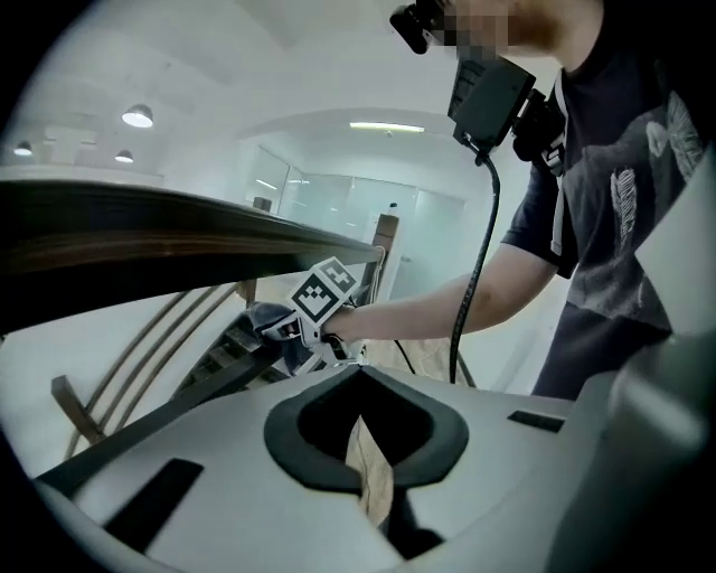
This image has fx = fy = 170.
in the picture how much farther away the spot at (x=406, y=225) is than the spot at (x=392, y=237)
5.5 ft
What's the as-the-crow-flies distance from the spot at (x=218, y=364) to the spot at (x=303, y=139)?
13.6 ft
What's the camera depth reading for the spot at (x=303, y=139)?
9.2 ft
